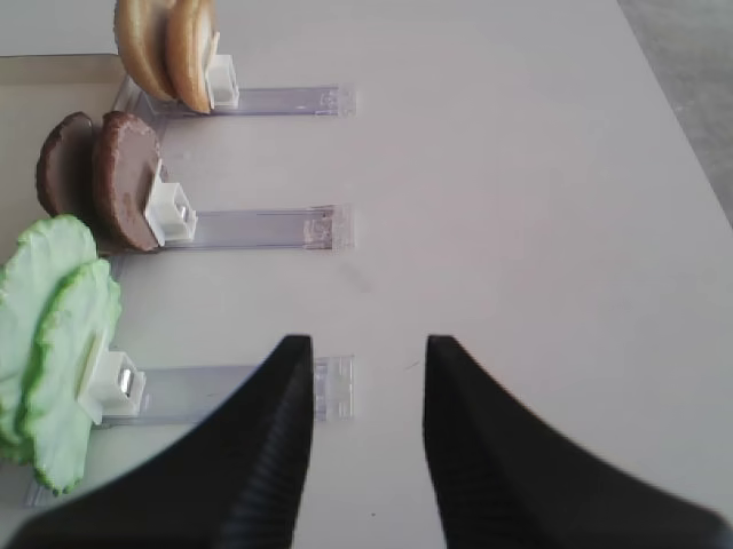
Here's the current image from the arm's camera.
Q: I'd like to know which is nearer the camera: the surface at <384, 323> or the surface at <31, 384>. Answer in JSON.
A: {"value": "surface at <31, 384>"}
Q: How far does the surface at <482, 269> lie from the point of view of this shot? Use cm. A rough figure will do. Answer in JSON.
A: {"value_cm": 39}
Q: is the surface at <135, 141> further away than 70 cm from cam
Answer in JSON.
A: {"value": false}
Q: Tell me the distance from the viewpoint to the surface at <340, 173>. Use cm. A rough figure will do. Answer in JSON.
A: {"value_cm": 45}
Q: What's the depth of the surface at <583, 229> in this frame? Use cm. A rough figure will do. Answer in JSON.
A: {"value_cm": 42}
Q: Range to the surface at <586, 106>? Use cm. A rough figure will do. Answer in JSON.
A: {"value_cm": 50}
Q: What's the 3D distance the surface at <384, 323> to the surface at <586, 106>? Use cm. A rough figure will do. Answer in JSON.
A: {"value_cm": 29}
